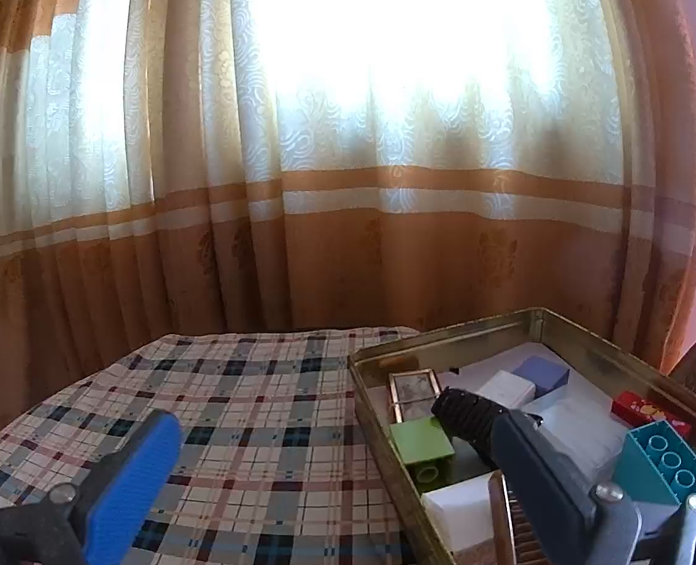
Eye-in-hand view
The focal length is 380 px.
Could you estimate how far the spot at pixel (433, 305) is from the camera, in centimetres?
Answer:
56.6 cm
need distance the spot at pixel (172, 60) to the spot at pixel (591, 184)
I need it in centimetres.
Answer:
71.2 cm
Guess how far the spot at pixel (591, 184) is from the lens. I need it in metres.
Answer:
0.432 m
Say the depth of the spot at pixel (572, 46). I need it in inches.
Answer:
15.4 in
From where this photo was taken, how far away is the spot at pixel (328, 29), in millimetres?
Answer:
493 mm
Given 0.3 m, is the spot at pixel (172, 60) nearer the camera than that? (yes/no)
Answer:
No
